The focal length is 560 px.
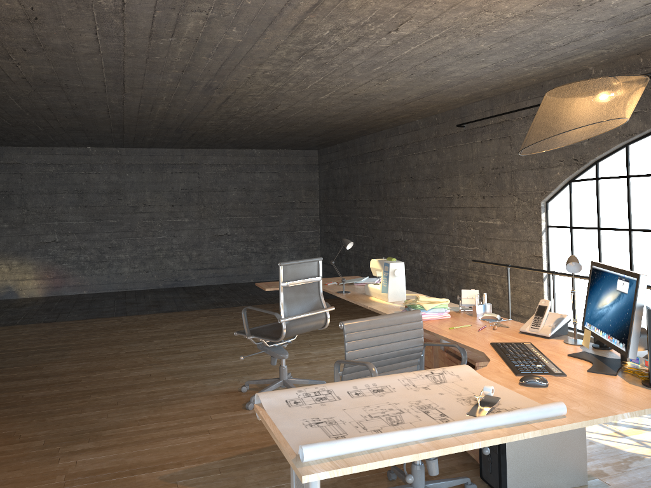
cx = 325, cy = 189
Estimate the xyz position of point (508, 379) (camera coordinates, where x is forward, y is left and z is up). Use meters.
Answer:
(2.10, -0.68, -0.71)

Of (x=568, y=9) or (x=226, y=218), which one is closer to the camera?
(x=568, y=9)

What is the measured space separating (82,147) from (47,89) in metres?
5.16

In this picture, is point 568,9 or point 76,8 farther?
point 568,9

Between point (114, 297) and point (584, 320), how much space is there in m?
8.46

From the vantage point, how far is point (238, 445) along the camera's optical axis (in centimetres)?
329

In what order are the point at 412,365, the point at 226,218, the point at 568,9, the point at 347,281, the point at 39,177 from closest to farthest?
the point at 412,365
the point at 568,9
the point at 347,281
the point at 39,177
the point at 226,218

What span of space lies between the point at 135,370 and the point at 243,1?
11.1 feet

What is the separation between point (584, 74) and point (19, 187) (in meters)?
8.94

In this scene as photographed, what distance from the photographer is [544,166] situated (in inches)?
209

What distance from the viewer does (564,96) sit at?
7.20 feet

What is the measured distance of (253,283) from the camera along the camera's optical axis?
10.7 metres

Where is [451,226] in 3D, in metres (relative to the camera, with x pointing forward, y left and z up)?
(6.85, -1.53, -0.45)

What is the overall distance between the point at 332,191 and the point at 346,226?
35.9 inches

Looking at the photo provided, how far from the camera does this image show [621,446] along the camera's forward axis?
3.17 m

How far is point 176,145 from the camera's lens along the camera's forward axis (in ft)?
33.0

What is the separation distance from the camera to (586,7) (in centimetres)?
327

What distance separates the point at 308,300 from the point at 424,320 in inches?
44.7

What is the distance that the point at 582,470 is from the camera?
9.01 feet

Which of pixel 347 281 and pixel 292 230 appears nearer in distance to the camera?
pixel 347 281

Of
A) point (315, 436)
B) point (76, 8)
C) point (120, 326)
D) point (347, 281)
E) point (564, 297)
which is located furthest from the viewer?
point (564, 297)

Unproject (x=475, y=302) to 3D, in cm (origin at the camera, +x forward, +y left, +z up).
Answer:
(324, -86, -65)

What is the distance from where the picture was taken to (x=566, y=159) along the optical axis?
5050mm
